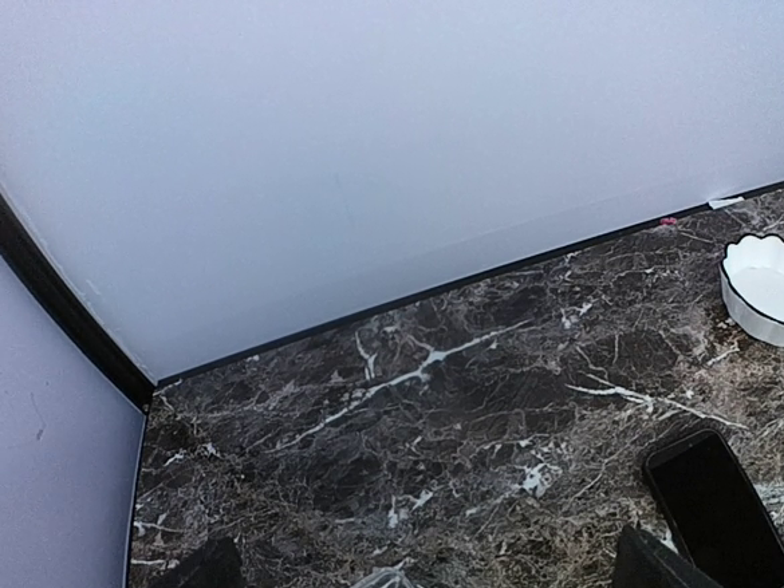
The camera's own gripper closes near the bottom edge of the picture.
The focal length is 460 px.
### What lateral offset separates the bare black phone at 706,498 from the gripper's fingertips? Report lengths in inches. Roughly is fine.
Right 8 in.

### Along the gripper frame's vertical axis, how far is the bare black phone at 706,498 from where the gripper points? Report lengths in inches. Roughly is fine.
Down 6 in.

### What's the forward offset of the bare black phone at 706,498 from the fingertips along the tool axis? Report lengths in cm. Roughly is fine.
14 cm.

